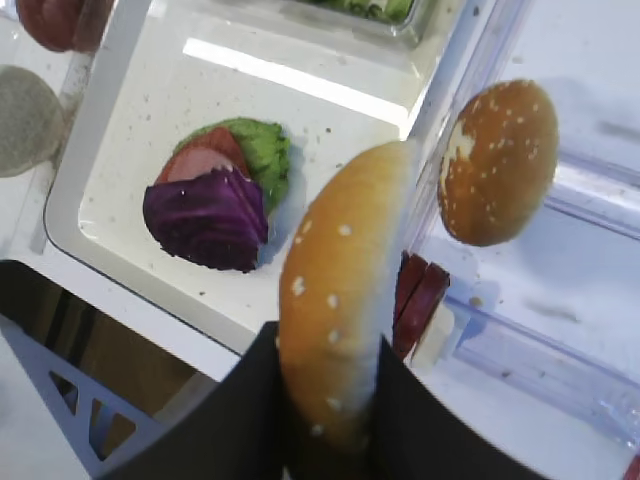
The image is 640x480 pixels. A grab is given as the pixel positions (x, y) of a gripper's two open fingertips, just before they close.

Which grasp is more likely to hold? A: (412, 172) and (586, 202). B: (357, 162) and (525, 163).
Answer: A

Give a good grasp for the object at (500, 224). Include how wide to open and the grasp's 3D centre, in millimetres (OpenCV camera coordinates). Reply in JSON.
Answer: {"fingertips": [[426, 161], [576, 175]], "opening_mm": 72, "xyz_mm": [89, -29, 251]}

